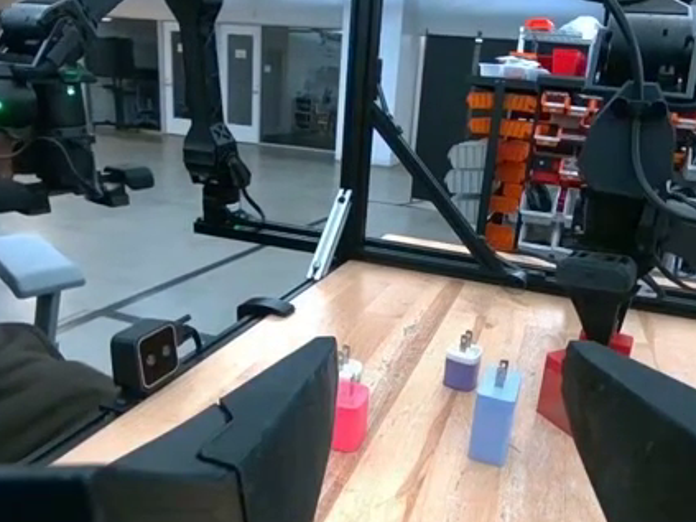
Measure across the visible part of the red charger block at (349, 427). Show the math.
Physical size: about 5.0 cm
Edge pixels: (347, 452), (354, 382)
Size in the image = sqrt((354 - 347)^2 + (452 - 382)^2) = 70 px
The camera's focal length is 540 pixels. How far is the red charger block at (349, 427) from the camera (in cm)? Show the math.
Distance from the camera = focal length * physical size / size in the image = 540 * 5.0 / 70 = 38.6 cm
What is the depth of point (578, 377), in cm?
9.7
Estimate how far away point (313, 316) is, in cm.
61.3
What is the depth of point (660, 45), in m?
0.40
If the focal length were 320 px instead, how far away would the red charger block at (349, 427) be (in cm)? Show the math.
Distance from the camera = focal length * physical size / size in the image = 320 * 5.0 / 70 = 22.9 cm
